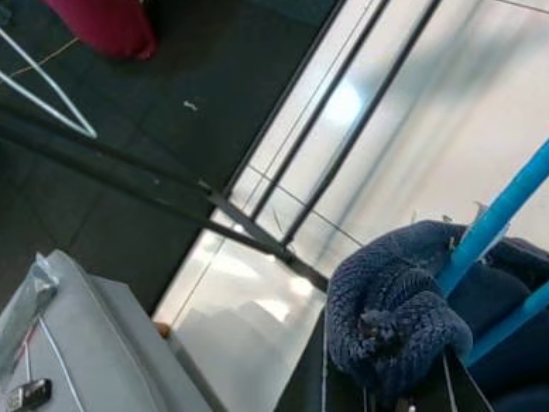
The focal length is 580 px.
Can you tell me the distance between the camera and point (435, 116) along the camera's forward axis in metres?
1.01

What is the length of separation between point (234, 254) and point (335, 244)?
0.25m

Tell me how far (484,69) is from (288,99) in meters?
0.42

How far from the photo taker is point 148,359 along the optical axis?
3.203ft

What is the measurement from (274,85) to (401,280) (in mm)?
1206

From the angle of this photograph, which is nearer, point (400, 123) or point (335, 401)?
point (335, 401)

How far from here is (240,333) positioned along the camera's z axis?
44.63 inches

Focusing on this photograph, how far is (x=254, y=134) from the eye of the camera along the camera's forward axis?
125.7 centimetres

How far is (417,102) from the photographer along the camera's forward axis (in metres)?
1.05

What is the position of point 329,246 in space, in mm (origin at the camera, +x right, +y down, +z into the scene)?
(104, 75, 1066)

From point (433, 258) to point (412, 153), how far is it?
944 millimetres

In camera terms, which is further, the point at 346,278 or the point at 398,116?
the point at 398,116

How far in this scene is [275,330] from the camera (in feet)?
3.55

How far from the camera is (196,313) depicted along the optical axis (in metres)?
1.22

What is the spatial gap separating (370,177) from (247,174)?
11.82 inches

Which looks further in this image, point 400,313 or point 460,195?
point 460,195

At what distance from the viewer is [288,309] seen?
108.3 centimetres

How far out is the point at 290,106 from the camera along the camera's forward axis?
1.23m

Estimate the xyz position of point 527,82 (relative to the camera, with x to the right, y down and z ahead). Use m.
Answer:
(0.421, -0.207, 0.930)

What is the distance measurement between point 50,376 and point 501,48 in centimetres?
93.9

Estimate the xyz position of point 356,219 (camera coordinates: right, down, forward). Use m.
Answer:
(0.151, 0.024, 1.047)
